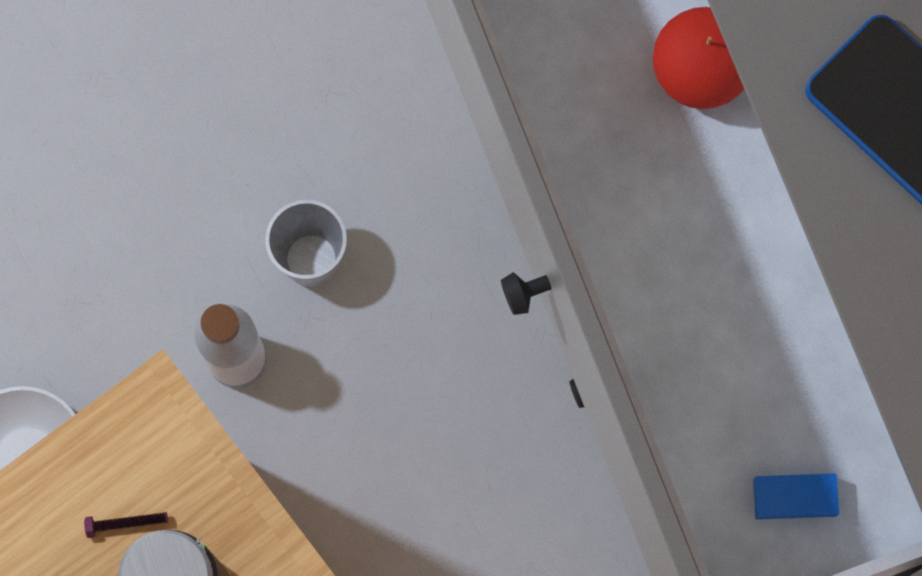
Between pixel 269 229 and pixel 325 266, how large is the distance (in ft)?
0.280

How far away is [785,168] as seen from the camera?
149.5 centimetres

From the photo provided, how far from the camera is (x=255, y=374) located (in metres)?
2.104

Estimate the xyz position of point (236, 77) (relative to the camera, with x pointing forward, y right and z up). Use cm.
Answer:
(218.7, -19.7, 18.5)

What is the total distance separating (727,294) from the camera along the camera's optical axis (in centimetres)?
163.9

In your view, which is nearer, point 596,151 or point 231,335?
point 596,151

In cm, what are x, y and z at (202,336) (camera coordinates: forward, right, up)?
(200.3, -20.8, -3.9)

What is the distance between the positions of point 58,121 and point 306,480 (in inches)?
15.23

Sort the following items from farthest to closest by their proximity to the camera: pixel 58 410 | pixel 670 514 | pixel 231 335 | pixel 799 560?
1. pixel 58 410
2. pixel 231 335
3. pixel 799 560
4. pixel 670 514

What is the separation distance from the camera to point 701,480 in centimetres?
161.3

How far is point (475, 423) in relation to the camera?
211.9cm

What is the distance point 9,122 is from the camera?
2.179 m

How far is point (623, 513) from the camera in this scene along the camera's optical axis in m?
2.102

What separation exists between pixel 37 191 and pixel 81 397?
7.40 inches

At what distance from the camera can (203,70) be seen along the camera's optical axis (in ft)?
7.179

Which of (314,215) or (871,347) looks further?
(314,215)

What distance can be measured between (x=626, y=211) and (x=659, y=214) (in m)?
0.022
